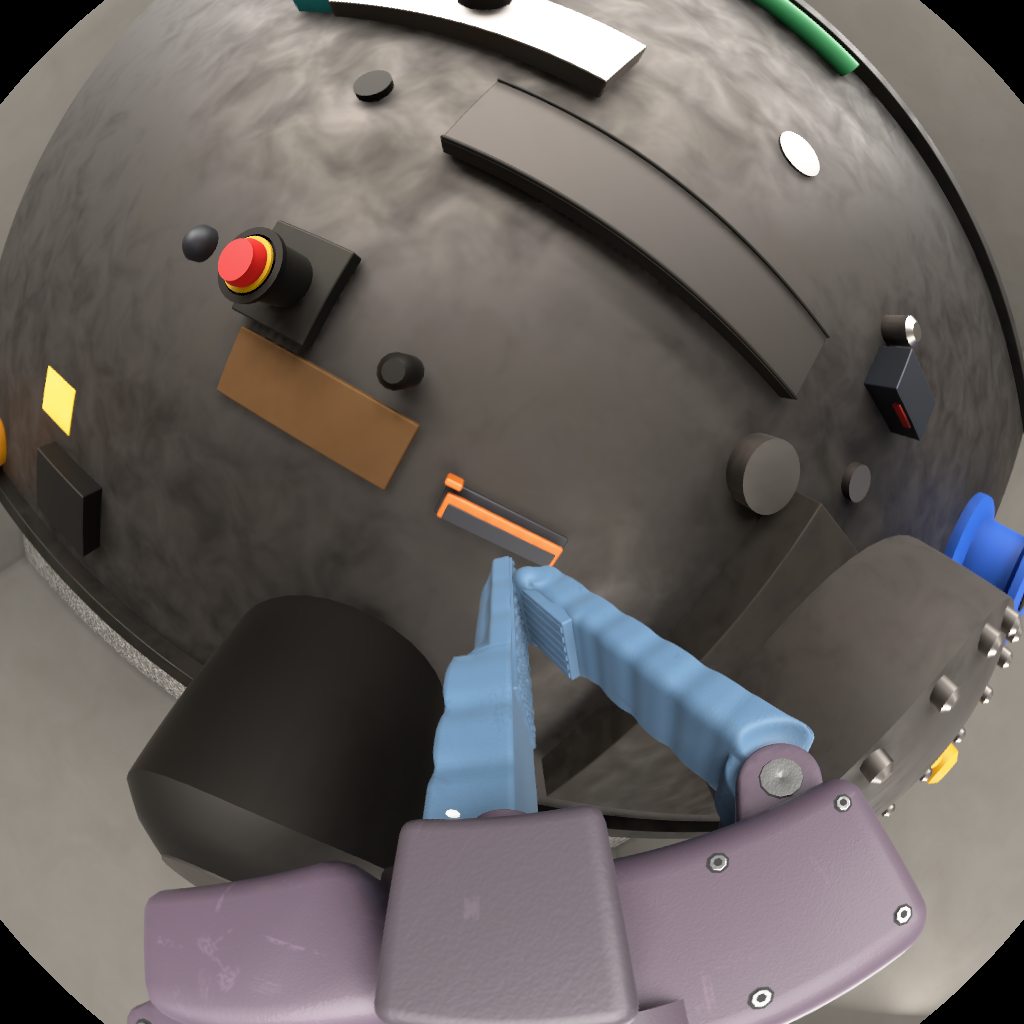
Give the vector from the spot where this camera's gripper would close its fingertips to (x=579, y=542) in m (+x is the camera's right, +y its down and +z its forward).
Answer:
(0.054, -0.011, 0.133)

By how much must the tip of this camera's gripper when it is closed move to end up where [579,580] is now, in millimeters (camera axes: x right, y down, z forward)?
(56, 24, 146)

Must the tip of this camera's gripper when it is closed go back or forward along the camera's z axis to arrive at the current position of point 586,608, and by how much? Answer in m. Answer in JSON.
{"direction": "back", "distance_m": 0.059}

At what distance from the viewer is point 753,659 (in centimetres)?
32.3

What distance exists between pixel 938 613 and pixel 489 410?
0.42 m

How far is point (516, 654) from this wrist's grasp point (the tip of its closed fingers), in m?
0.07

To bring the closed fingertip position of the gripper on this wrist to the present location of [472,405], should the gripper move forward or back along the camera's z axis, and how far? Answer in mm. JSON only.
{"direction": "forward", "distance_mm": 89}

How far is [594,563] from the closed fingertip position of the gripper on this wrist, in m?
0.16

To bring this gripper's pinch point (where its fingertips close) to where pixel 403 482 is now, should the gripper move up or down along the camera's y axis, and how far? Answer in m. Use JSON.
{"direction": "up", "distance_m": 0.061}

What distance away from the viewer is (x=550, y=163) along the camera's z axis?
0.21 m

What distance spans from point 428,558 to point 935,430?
0.69 meters

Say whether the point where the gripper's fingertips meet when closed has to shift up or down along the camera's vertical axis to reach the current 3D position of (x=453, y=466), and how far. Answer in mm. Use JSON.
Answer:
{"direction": "up", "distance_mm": 73}

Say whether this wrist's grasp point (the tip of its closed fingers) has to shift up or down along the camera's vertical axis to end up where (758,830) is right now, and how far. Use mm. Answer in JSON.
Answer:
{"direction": "down", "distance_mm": 21}

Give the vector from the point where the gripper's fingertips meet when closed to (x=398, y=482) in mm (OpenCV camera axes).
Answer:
(-95, -61, 106)

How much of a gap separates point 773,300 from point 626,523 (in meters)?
0.24

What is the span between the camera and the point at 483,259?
0.823ft

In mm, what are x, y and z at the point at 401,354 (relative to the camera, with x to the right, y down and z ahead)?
(-71, -101, 233)

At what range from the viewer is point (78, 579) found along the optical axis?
11.42 inches

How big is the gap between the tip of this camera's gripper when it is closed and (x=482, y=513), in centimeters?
11.2

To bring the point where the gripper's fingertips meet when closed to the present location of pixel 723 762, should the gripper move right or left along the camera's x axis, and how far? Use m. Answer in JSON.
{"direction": "right", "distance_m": 0.053}
